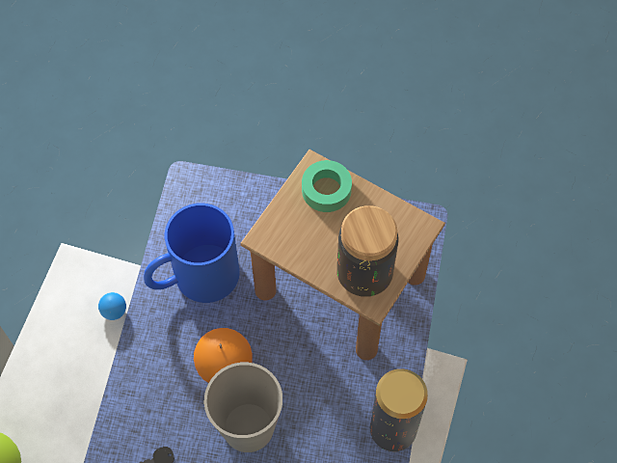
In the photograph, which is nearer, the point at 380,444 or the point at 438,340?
the point at 380,444

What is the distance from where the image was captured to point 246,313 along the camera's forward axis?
1293 mm

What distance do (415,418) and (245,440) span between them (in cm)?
17.9

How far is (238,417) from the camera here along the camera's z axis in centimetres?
123.2

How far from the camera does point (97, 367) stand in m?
1.264

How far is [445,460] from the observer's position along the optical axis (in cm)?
193.4

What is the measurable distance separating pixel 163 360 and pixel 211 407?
131 millimetres

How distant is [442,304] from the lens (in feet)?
6.783

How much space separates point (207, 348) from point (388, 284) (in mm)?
219

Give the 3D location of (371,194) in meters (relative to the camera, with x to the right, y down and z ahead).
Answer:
(0.070, -0.041, 1.210)

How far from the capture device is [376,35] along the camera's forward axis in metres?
2.347

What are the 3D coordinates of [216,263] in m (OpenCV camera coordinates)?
(-0.102, 0.036, 1.212)

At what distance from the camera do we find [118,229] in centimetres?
214.0

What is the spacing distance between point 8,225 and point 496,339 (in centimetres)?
97.1

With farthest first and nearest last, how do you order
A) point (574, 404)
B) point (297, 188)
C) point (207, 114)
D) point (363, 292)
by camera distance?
point (207, 114), point (574, 404), point (297, 188), point (363, 292)

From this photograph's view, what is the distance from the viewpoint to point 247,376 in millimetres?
1180

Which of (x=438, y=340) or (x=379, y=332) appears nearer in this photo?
(x=379, y=332)
